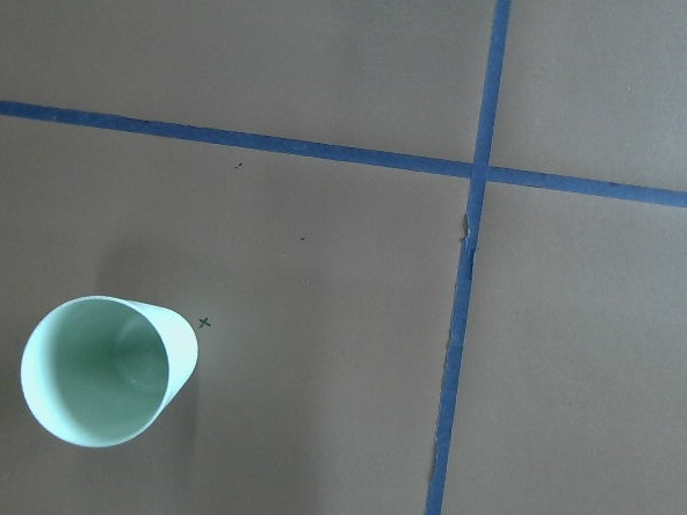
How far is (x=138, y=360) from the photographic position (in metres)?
0.351

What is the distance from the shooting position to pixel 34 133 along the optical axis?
0.361 metres

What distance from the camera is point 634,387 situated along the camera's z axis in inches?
13.61

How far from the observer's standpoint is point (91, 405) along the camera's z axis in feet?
1.008

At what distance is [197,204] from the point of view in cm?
35.7

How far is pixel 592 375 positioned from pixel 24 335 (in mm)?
373

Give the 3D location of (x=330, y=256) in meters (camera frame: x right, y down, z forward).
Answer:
(-0.009, 0.000, 0.354)

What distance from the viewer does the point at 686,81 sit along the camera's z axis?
1.154ft

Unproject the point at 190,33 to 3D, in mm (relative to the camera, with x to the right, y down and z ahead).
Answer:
(-102, -151, 361)

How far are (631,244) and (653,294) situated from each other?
1.39 inches

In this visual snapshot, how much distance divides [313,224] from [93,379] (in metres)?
0.165

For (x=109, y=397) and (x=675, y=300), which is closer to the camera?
(x=109, y=397)

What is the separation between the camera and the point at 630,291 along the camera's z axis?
34.8 cm

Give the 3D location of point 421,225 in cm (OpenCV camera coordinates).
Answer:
(5.2, -2.1, 35.3)

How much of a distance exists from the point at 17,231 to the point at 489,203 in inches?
12.35

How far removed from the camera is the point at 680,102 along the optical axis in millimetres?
351

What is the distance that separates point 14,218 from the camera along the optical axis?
0.360 metres

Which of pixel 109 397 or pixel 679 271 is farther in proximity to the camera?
pixel 679 271

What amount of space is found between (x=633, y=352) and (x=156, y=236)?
0.321 metres

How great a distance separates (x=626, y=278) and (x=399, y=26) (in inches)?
8.81

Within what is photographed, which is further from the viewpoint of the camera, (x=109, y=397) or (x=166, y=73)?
(x=166, y=73)
